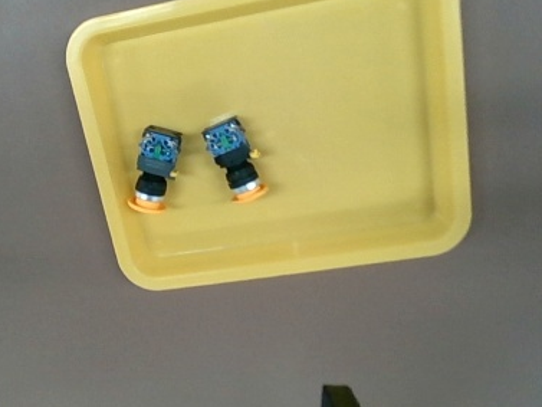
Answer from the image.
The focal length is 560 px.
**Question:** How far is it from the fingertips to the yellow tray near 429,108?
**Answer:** 41.6 cm

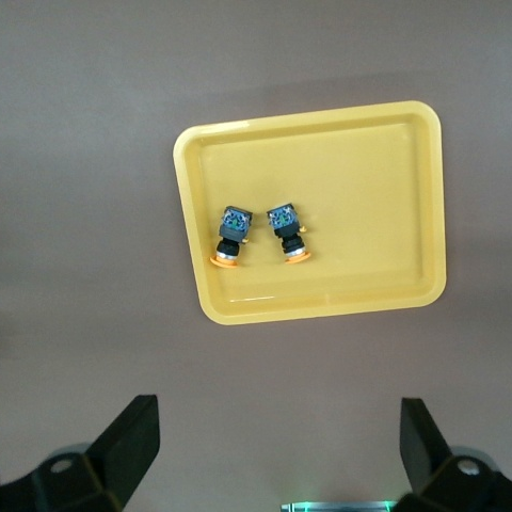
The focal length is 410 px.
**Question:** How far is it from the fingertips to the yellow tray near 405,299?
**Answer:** 41.7 cm

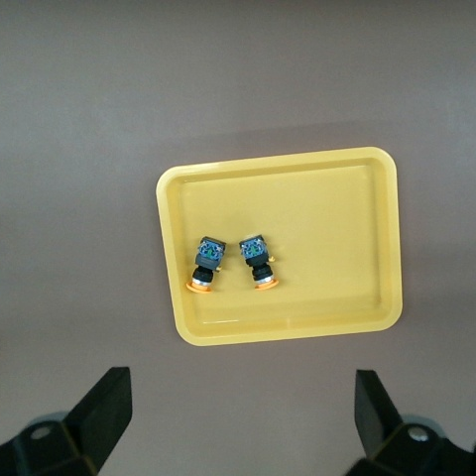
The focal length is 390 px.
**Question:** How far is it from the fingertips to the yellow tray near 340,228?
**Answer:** 42.0 cm

